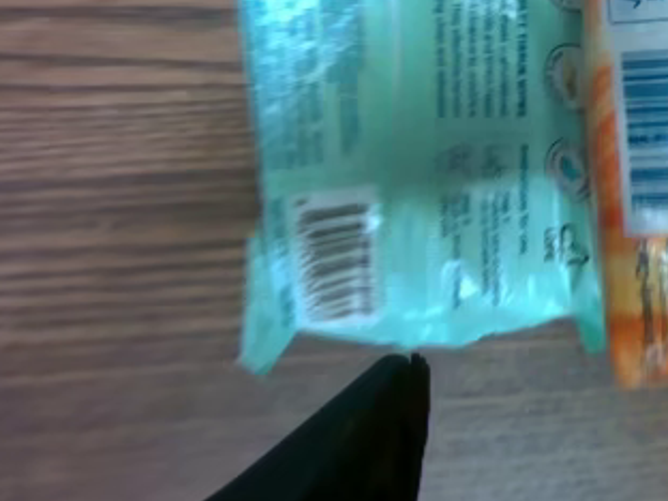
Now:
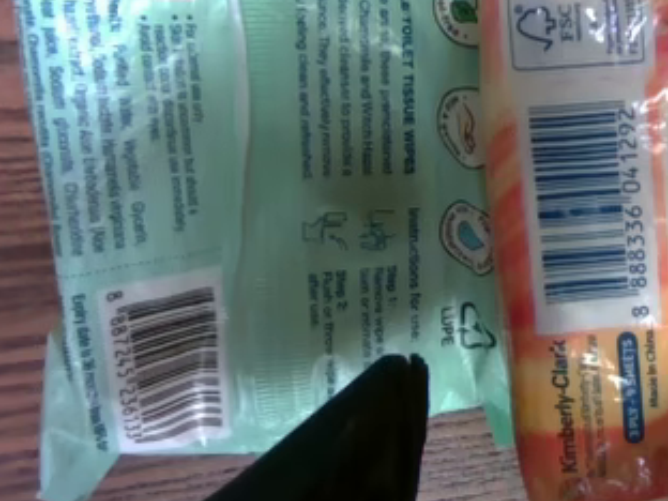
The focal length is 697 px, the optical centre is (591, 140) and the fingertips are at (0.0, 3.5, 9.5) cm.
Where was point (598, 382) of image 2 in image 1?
out of view
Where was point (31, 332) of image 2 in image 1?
[231, 237]
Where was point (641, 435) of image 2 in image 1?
out of view
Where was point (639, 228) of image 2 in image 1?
out of view
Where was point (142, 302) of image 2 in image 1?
[318, 209]
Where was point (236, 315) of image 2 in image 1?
[386, 225]
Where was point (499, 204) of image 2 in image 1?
[596, 133]
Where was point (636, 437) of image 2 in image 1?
out of view
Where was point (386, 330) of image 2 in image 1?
[501, 244]
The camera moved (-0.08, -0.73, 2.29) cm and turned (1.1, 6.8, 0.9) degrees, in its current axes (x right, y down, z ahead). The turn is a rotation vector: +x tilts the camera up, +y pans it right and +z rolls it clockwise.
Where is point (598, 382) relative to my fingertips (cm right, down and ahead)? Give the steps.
In image 1: out of view, so can't triangulate
Estimated depth ≈ 8.9 cm
Right of the camera = (x − centre x) × depth / focal length = (598 − 591) × 8.9 / 697 = 0.1 cm
Down from the camera = (y − centre y) × depth / focal length = (382 − 140) × 8.9 / 697 = 3.1 cm
From the fingertips = (right, down, depth) − fingertips = (0.1, 3.1, 8.9) − (0.0, 3.5, 9.5) = (0.1, -0.4, -0.6) cm
Would the fingertips close on that exact spot? yes
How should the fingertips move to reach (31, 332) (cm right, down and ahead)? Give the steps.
In image 1: (231, 237)
Lens distortion: small
Corrected for the turn = (231, 237) rotated by (-1.1, -6.8, -0.9) degrees = (119, 265)
Shift in x = 119 − 31 = 88 px
Pixels from centre = 119 − 591 = -472 px
Depth = (focal length × move right − pixels from centre × move ahead) / shift = (697 × (-0.08) − (-472) × 2.29) / 88 = (-55.76 − (-1080.88)) / 88 = 1025.12 / 88 = 11.6 cm
Right of the camera ≈ -9.5 cm
Down from the camera ≈ 3.2 cm
From the fingertips = (right, down, depth) − fingertips = (-9.5, 3.2, 11.6) − (0.0, 3.5, 9.5) = (-9.5, -0.3, 2.1) cm
Would the fingertips close on that exact spot? no
